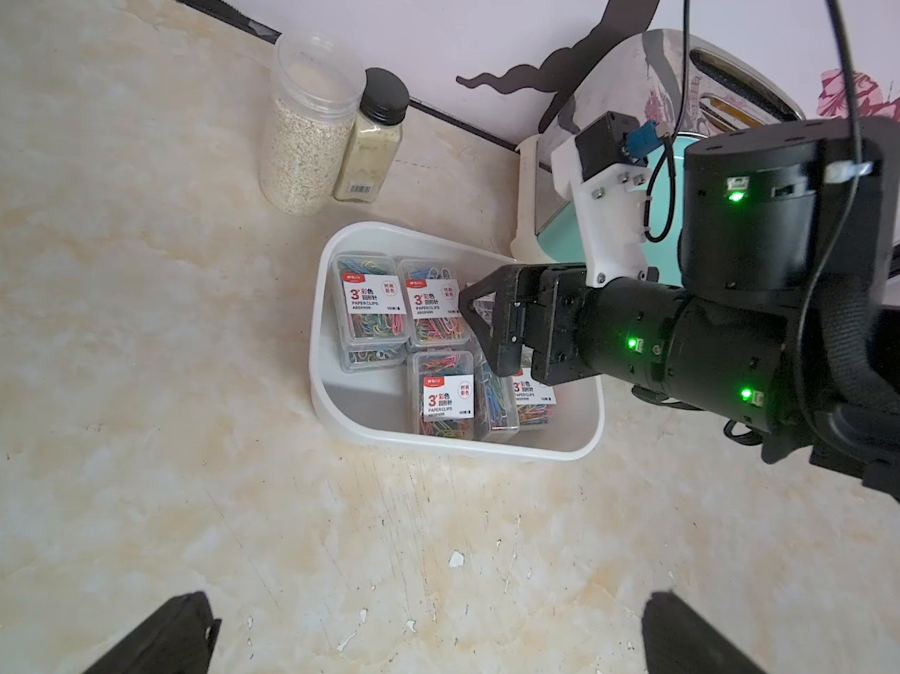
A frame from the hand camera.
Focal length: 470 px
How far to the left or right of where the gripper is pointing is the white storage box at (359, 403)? 4.5 centimetres to the left
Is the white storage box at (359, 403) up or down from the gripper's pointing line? down
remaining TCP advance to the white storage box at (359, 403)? approx. 25.3 centimetres
